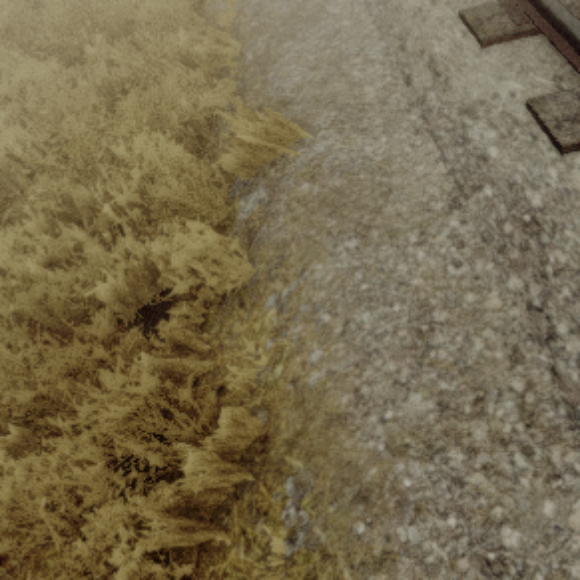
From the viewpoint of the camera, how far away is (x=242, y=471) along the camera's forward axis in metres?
3.15

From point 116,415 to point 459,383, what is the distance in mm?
1538

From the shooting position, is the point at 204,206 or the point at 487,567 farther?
the point at 204,206

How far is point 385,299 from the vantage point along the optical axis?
3.13 metres

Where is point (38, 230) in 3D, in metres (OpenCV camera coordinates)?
(-1.66, -0.44, 4.59)

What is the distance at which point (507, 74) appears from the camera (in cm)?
378

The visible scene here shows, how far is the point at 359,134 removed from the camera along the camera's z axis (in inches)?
157

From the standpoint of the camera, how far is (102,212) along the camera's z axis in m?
4.44

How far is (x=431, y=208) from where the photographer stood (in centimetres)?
343

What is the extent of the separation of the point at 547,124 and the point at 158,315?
8.55 feet

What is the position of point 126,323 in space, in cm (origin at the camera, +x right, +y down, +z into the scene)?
(-96, 17, 416)

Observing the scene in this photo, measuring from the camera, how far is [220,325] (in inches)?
150

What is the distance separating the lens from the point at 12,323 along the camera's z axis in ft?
12.9

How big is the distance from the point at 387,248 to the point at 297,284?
520mm

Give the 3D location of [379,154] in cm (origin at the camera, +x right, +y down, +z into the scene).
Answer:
(56, -85, 381)

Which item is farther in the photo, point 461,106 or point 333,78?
point 333,78

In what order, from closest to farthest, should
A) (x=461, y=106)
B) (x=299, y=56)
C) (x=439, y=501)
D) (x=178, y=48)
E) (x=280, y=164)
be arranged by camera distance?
(x=439, y=501)
(x=461, y=106)
(x=280, y=164)
(x=299, y=56)
(x=178, y=48)

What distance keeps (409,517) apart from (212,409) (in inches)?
53.4

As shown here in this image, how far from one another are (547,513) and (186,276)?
7.25 ft

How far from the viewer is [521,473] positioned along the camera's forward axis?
8.11 ft

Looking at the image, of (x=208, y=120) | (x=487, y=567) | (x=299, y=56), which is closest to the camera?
(x=487, y=567)

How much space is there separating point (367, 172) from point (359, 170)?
0.05m

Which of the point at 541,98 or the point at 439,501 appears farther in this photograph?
the point at 541,98
